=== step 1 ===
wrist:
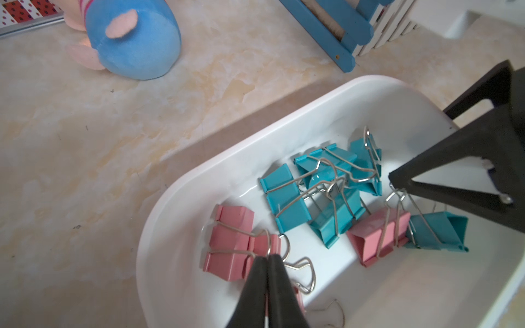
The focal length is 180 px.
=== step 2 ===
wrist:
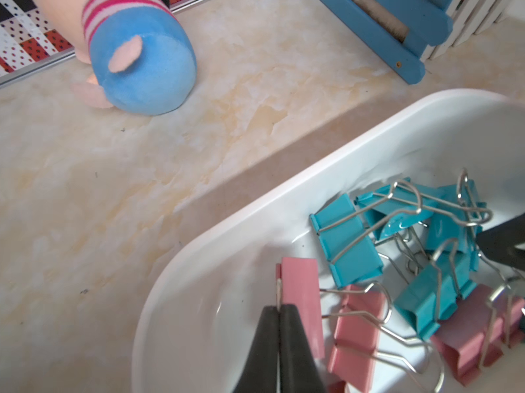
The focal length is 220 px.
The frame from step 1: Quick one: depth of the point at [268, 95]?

Roughly 8.9in from the viewpoint.

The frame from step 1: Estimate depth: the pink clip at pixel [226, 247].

Estimated at 5.8in.

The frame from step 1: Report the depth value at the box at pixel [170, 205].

Approximately 4.5in.

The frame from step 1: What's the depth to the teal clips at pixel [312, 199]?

7.1in from the camera.

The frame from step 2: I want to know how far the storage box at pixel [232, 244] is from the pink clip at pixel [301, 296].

1.9in

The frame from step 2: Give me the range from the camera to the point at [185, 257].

That's 4.3in.

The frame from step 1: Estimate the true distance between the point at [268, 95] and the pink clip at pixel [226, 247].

Straight line: 6.5in.

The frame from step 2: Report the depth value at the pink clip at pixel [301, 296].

Its depth is about 4.9in.

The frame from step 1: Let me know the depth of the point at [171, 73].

The depth is 8.8in.

